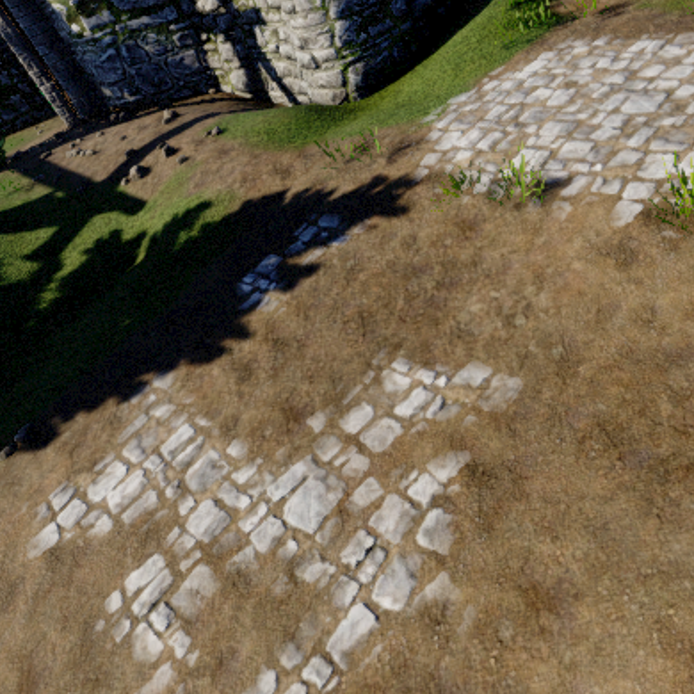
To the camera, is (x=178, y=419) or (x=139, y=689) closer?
(x=139, y=689)

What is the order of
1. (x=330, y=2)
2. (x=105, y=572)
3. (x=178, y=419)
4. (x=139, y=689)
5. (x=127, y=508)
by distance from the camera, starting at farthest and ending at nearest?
(x=330, y=2)
(x=178, y=419)
(x=127, y=508)
(x=105, y=572)
(x=139, y=689)

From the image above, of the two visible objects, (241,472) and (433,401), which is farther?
(241,472)

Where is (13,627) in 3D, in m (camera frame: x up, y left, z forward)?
(-2.28, 2.75, 5.26)

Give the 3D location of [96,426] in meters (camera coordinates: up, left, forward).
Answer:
(-0.82, 2.72, 6.63)

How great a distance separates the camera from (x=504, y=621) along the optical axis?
11.7 feet

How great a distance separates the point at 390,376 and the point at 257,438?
1380 mm

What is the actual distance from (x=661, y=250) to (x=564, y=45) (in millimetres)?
4899

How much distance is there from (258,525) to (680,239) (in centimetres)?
426

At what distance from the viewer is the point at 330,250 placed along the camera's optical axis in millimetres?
6955

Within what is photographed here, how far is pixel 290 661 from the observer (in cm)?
404

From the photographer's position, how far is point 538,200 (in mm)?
5752

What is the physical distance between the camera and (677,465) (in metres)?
3.56

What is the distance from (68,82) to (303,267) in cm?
1275

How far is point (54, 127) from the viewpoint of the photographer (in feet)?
66.1

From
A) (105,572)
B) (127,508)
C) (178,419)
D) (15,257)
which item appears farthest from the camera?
(15,257)

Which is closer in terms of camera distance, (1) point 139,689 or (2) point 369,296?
(1) point 139,689

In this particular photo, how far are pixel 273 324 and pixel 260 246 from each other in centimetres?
166

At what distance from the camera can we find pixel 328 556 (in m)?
4.45

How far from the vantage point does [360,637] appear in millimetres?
3940

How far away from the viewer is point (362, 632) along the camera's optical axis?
3.96 m

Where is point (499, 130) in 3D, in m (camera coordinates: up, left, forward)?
(2.76, -1.94, 6.83)

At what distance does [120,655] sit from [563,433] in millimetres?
3670
